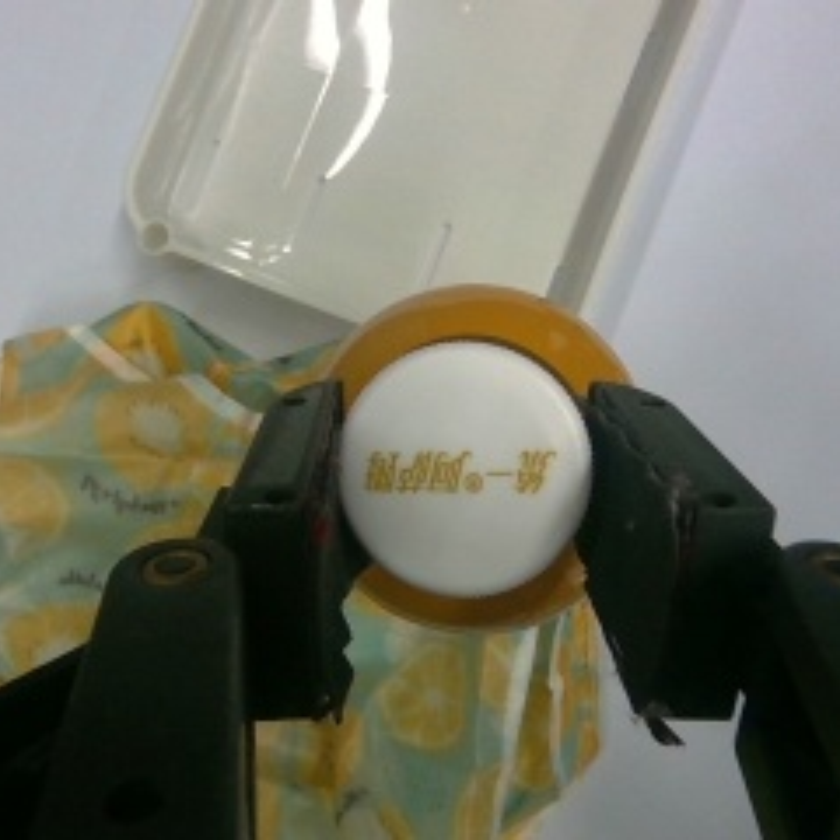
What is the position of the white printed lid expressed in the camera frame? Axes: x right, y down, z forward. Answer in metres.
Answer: (0.008, 0.004, 0.095)
